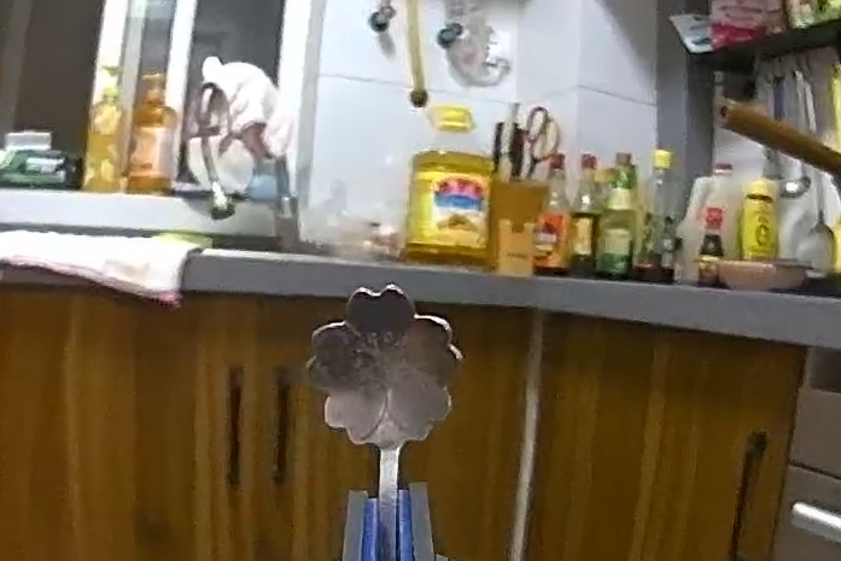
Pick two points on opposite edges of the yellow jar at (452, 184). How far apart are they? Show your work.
True size ≈ 15.5 cm
Edges: (411, 181), (490, 187)
Apparent size = sqrt((490 - 411)^2 + (187 - 181)^2) = 79 px
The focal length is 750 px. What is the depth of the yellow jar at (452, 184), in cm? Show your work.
Depth = focal length * true size / apparent size = 750 * 15.5 / 79 = 147.2 cm
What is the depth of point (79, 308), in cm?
84.6
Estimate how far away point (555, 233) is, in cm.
136.1
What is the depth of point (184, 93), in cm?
152.3
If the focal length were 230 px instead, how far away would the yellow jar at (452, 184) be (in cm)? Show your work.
Depth = focal length * true size / apparent size = 230 * 15.5 / 79 = 45.1 cm
